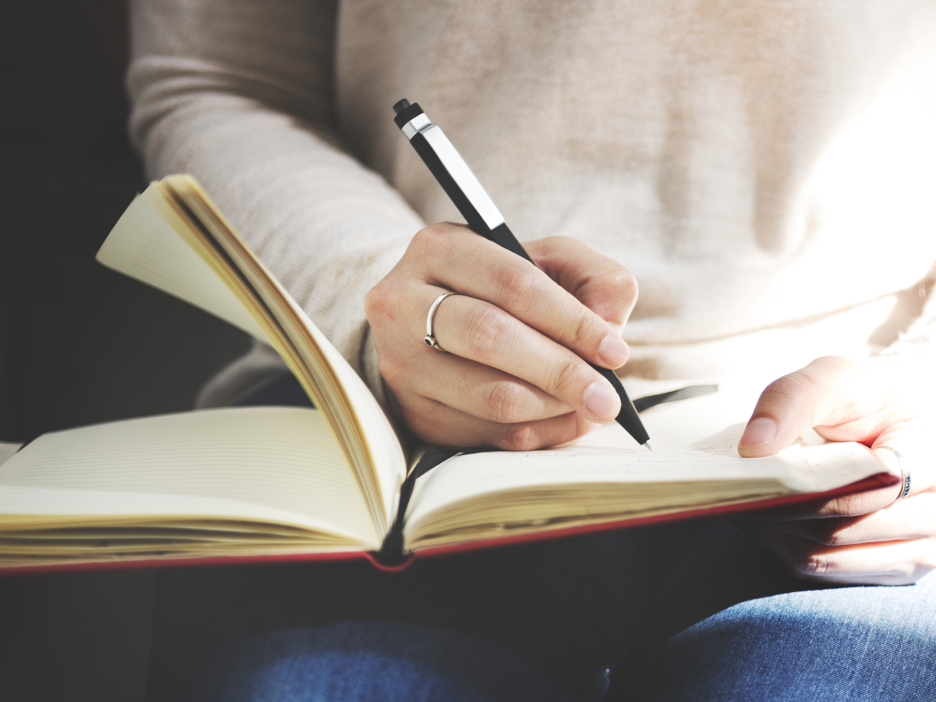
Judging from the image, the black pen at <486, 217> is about 13.8 cm long.
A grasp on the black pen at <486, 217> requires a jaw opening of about 1.0 cm.
